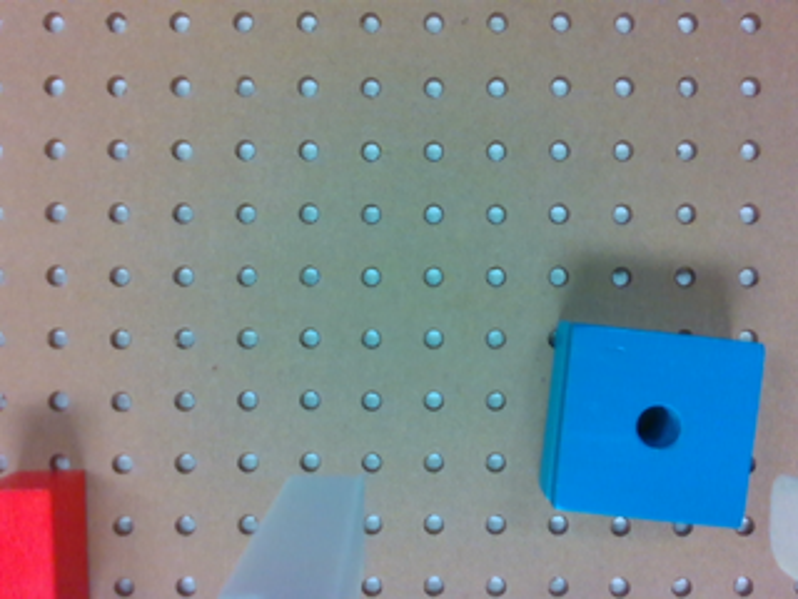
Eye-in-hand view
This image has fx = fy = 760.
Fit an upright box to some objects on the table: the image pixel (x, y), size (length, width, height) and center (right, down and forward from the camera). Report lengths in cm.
1. blue block: [644, 425], [7.3, 6.9, 3.1], [9.4, 4.6, 29.8] cm

